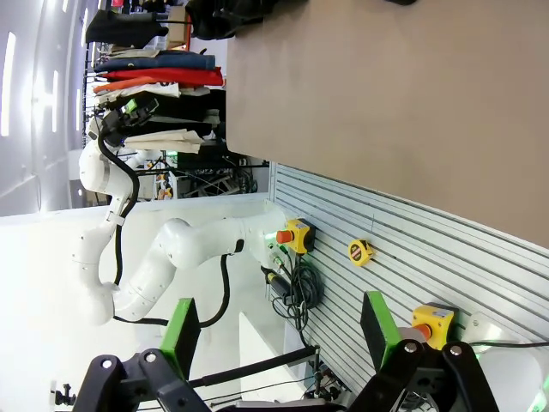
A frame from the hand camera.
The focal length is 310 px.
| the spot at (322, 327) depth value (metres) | 0.899 |
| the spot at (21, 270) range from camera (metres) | 1.374 |
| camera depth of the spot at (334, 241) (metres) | 0.817 |
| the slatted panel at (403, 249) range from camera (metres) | 0.602 |
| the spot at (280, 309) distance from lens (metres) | 1.095 |
